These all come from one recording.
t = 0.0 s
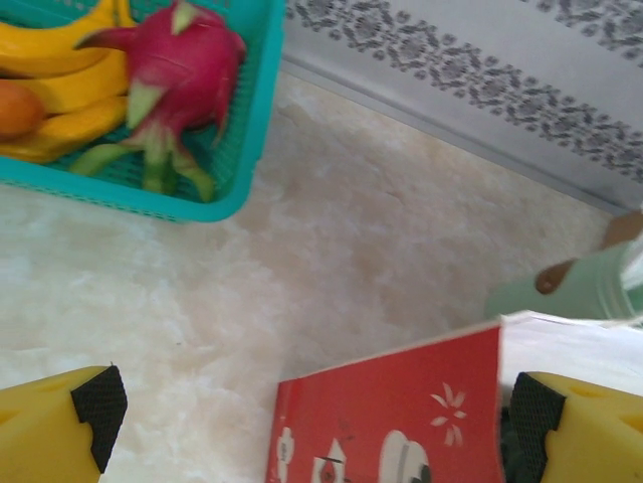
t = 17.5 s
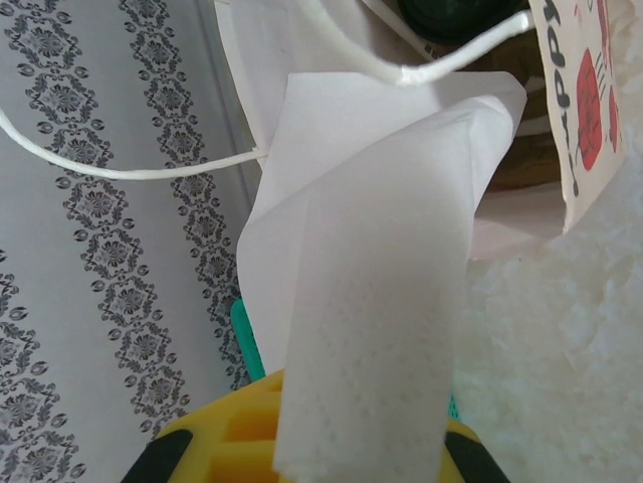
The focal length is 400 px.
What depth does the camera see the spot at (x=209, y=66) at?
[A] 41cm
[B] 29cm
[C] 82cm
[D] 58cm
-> D
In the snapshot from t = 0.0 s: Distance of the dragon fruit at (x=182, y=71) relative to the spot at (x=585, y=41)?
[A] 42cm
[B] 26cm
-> A
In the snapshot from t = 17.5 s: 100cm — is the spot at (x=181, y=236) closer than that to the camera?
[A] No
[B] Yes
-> B
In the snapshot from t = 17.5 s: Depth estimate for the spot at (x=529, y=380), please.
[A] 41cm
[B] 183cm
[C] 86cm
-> A
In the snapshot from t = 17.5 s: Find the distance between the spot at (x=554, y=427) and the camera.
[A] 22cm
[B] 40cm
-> B
